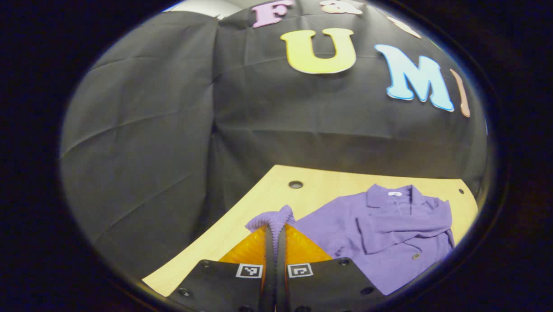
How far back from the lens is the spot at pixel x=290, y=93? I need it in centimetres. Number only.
56.1
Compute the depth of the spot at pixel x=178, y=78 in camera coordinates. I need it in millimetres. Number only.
452
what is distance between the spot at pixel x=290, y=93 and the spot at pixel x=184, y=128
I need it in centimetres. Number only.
51.2
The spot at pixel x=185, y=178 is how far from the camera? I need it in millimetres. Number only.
608
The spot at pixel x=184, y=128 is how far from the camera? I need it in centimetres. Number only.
56.5
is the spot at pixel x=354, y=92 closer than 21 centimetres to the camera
No.
